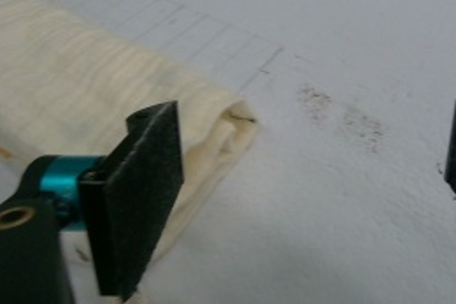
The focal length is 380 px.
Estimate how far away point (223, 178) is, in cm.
16.5
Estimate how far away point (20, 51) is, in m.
0.183
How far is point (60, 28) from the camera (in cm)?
19.8
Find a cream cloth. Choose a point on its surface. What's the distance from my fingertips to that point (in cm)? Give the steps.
Where the fingertips would meet: pixel (305, 132), depth ≈ 11.2 cm
Cream cloth: pixel (39, 81), depth ≈ 17.0 cm
Ahead = object depth - fingertip depth = 17.0 - 11.2 = 5.8 cm
Right of the fingertips ≈ -11.4 cm
Down from the fingertips ≈ -1.9 cm
Straight-line distance = √(ahead² + right² + down²) = √(5.8² + (-11.4)² + (-1.9)²) = 12.9 cm
